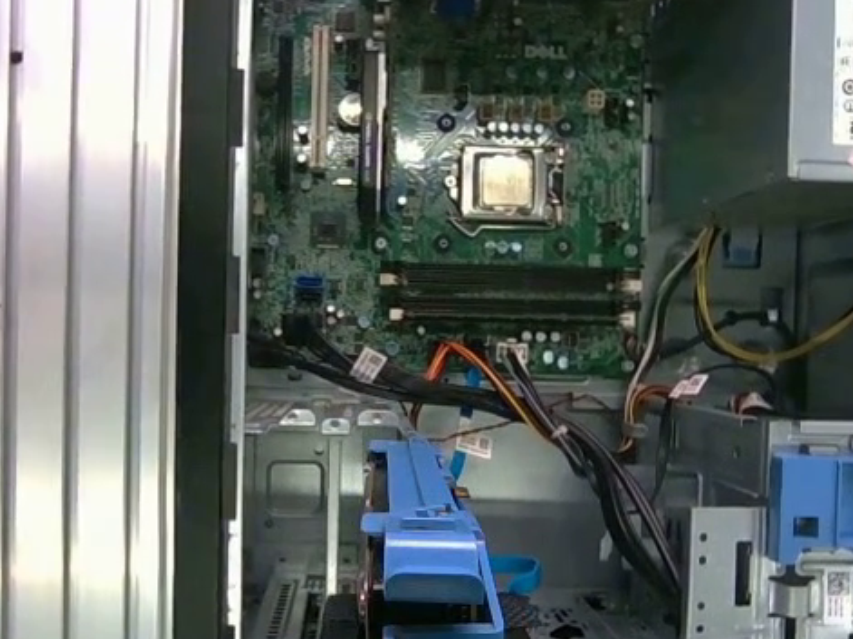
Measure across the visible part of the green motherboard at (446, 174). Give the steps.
Physical span ≈ 20.7 cm
Opposite edges: (438, 339), (456, 10)
Apparent span = √((456 − 438)² + (339 − 10)²) = 329 px
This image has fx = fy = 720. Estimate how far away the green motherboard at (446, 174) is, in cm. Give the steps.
Depth = focal length × physical span ÷ apparent span = 720 × 20.7 ÷ 329 = 45.3 cm
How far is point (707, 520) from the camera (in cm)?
30.9
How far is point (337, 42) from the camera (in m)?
0.444
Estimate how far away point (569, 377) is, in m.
0.456
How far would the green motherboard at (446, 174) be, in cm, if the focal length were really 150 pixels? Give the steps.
Depth = focal length × physical span ÷ apparent span = 150 × 20.7 ÷ 329 = 9.4 cm
